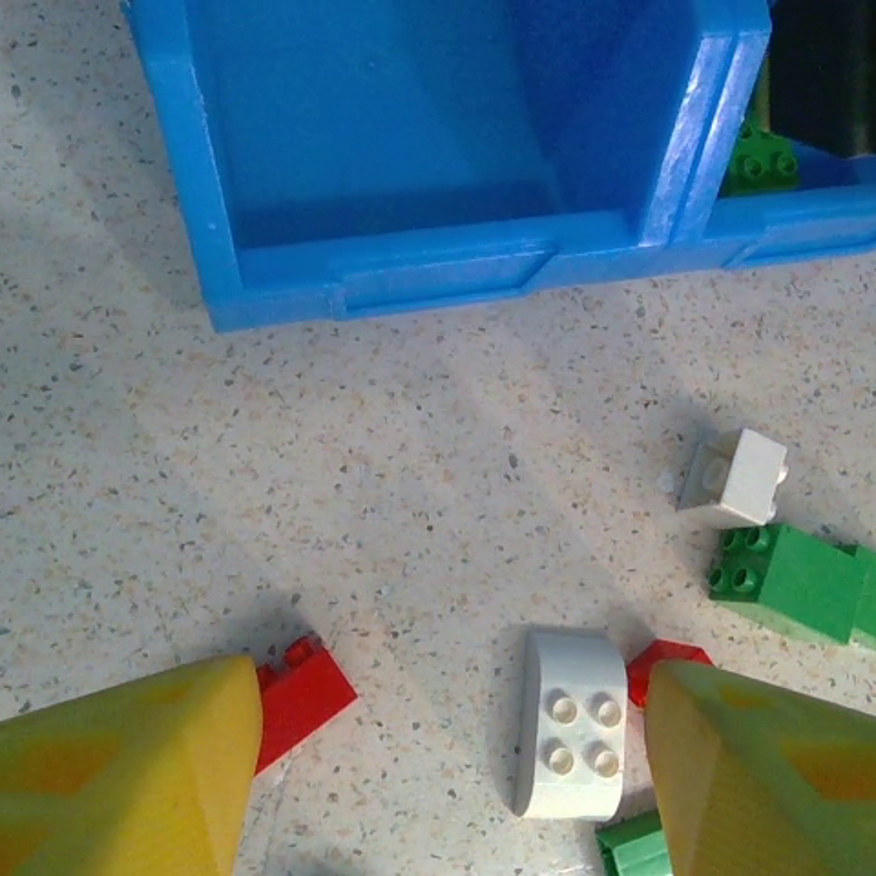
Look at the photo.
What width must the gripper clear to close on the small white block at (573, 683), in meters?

0.035 meters

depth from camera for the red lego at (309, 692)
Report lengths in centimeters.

21.5 centimeters

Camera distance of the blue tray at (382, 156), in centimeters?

28.4 centimeters

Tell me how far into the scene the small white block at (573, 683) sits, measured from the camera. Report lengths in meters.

0.244 meters

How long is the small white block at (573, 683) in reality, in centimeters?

6.2 centimeters

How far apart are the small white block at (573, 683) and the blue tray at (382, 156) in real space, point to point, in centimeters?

21.3 centimeters

